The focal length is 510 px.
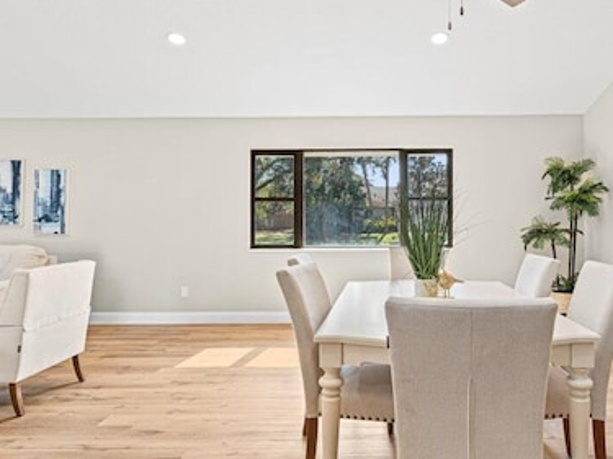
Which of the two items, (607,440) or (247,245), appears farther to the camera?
(247,245)

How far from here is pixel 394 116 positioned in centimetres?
543

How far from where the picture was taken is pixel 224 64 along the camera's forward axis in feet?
15.4

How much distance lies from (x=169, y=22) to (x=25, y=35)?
1.26m

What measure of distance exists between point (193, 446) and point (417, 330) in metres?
1.76

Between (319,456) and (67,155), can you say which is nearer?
(319,456)

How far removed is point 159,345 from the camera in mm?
4837

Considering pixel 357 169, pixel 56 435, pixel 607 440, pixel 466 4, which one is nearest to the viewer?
pixel 607 440

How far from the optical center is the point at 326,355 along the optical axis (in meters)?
1.87

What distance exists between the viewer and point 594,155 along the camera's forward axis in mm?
4919

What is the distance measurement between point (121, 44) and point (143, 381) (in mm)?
2782

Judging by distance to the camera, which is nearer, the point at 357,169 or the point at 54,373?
the point at 54,373

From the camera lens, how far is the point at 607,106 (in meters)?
4.63

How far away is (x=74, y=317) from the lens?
3.73 meters

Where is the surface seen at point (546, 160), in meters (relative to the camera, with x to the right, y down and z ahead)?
(2.51, -0.71, 5.01)

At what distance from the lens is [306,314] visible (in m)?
2.12

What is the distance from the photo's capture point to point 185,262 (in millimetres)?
5745

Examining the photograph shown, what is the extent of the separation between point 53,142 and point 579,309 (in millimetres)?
5560

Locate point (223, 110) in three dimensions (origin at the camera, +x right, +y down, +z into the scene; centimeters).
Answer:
(-86, -127, 550)

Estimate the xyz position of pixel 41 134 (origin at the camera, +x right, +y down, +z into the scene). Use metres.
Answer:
(-2.84, -1.04, 5.89)

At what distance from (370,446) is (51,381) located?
8.16 ft

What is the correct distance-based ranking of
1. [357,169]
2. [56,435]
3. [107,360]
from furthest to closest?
1. [357,169]
2. [107,360]
3. [56,435]

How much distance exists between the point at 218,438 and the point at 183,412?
0.49 metres
